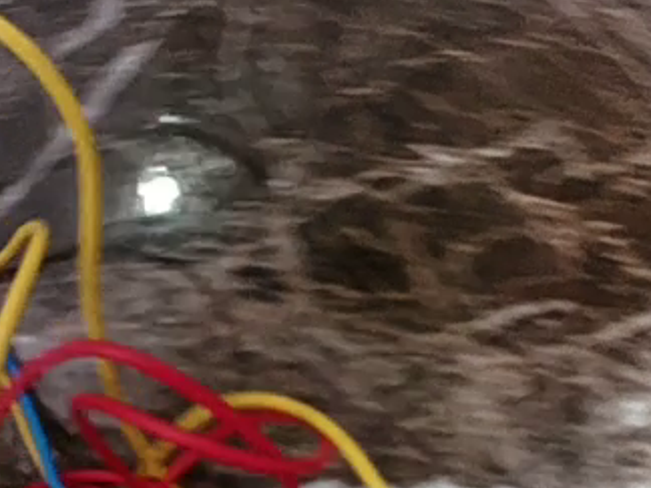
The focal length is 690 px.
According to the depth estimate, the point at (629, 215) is 10.3 cm from the camera.
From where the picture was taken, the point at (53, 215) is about 11.0 cm away.
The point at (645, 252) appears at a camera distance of 10.2 cm.
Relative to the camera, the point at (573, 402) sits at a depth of 10.2 cm.
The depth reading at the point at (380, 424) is 10.4 cm.
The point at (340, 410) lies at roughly 10.4 cm from the camera.
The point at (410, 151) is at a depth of 10.6 cm.
